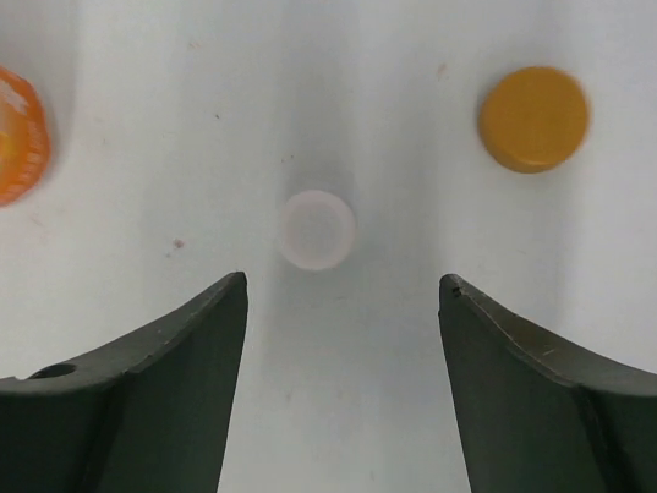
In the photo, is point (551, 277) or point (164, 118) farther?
point (164, 118)

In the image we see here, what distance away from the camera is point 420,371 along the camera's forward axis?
196mm

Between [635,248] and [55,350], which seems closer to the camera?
[635,248]

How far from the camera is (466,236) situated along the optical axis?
0.634 ft

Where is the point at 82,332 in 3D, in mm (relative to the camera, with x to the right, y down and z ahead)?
(-110, 38, 218)

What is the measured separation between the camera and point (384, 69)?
198 millimetres

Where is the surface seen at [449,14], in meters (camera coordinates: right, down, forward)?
(0.051, -0.097, 0.194)

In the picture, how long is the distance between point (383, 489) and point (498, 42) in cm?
19.1

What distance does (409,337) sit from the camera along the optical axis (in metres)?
0.197

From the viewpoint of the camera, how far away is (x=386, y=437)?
199 millimetres

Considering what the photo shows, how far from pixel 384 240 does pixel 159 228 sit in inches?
3.89

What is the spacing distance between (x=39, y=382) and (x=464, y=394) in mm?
90

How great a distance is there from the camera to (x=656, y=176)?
0.599ft

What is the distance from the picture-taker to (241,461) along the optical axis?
0.682 ft

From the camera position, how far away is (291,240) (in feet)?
0.667

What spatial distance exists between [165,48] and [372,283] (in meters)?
0.138

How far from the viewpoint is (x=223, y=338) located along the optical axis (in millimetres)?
123

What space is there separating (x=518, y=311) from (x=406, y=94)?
100mm

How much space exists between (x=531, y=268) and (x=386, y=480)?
10.6 centimetres

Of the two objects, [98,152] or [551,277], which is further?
[98,152]

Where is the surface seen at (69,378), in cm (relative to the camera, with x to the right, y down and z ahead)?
(-4.0, 2.0, 7.5)
